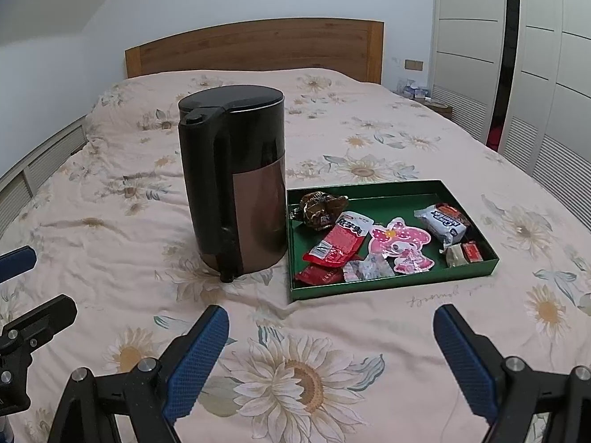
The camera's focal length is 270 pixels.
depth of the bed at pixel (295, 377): 24.1 centimeters.
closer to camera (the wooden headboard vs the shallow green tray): The shallow green tray.
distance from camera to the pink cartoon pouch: 39.7 centimeters.
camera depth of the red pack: 39.2 centimeters.
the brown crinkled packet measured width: 6.2 centimeters.
